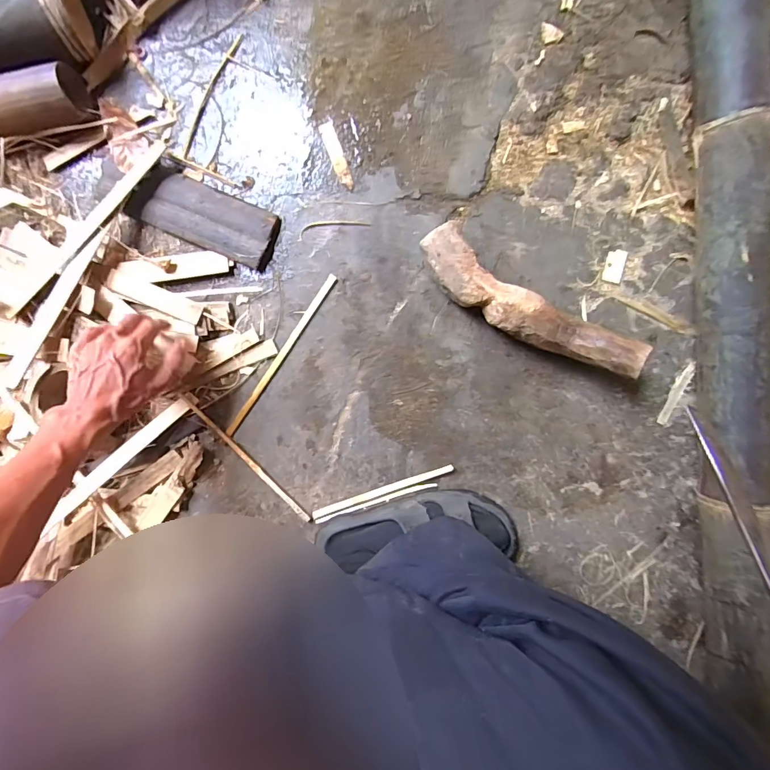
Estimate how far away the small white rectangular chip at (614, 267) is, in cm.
53.3
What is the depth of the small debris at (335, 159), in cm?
53.1
